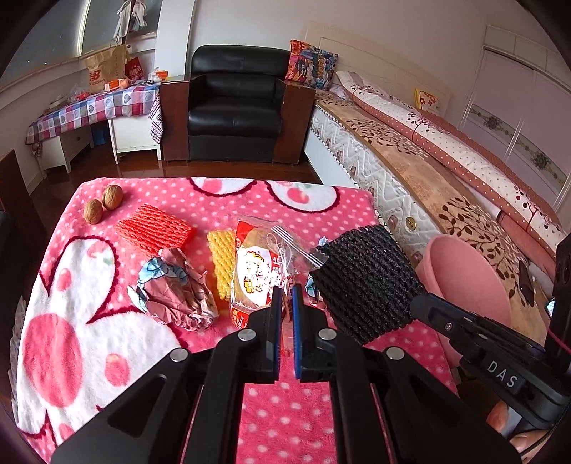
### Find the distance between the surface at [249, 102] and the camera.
127.1 cm

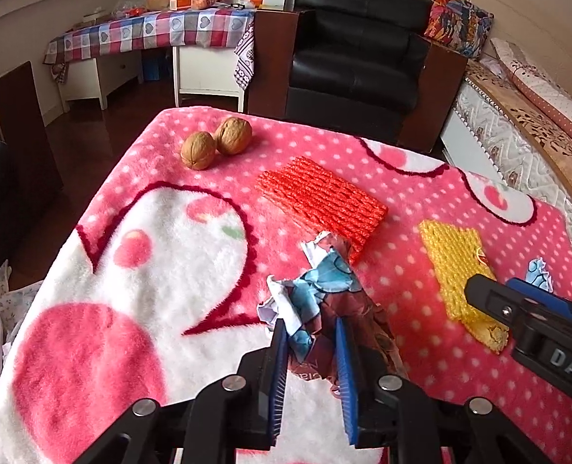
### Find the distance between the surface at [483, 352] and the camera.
16.4 cm

